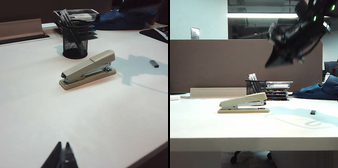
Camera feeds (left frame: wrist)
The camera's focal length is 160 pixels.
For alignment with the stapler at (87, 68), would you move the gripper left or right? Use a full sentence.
Aligning the TCP with the stapler at (87, 68) requires a shift to the right.

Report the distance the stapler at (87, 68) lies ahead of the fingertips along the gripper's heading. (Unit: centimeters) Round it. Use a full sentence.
Counting only the direction the gripper points, the stapler at (87, 68) is ahead of the jaw tips by 28 centimeters.

